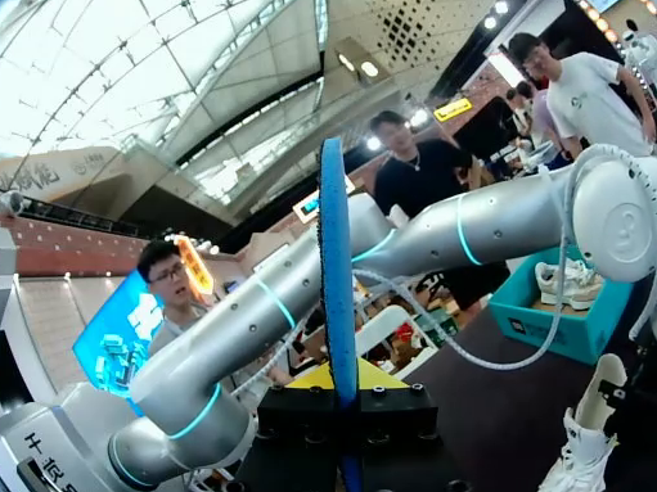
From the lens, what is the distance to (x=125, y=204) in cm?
406.9

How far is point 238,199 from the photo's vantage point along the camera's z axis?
678.9cm

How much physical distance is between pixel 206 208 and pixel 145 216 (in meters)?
1.78

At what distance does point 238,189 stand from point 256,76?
2973mm

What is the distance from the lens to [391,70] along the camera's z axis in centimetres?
530.7

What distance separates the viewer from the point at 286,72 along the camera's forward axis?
15.628 feet

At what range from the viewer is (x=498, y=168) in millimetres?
4269

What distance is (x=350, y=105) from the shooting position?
19.406 ft

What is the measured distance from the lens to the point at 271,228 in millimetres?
7596

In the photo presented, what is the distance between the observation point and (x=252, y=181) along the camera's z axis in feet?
21.66

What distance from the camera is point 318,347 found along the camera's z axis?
2.67 m

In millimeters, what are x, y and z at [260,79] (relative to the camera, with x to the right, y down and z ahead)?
(-1386, -3284, 4479)

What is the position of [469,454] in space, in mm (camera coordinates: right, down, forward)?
(296, 446, 392)

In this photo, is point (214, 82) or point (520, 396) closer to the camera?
point (520, 396)

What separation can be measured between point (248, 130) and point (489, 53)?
227.63 inches

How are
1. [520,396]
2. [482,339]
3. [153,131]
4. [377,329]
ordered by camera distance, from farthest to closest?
[153,131], [377,329], [482,339], [520,396]

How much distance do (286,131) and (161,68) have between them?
375.1 centimetres

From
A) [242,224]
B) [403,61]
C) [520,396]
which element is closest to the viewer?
[520,396]

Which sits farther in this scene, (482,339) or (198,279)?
(198,279)

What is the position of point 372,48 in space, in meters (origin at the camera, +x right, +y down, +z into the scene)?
(0.924, -4.719, 5.108)

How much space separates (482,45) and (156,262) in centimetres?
686.8

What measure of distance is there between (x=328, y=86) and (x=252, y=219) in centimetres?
415.9
